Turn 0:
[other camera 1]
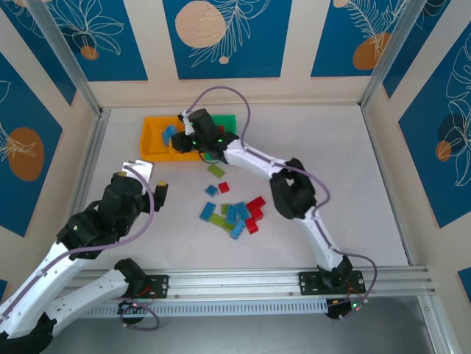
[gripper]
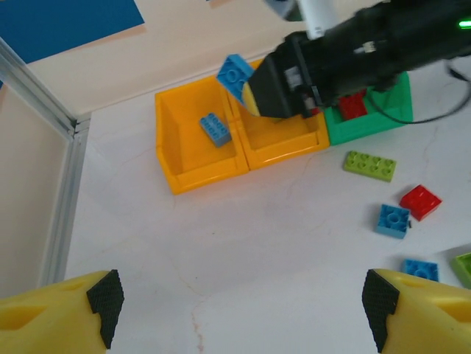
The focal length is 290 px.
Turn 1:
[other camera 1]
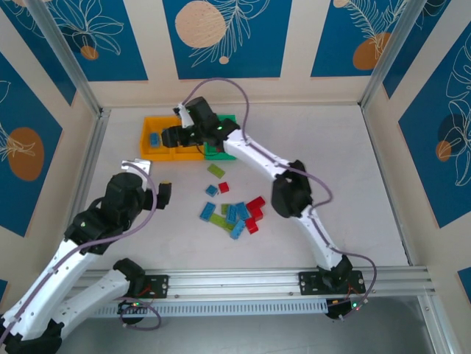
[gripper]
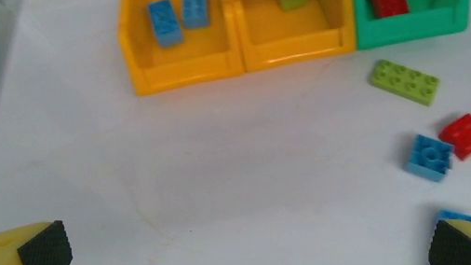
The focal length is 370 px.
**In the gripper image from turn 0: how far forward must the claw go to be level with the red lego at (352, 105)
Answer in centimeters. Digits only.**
38.1

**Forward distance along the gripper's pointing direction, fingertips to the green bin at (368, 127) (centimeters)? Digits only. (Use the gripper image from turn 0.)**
32.8

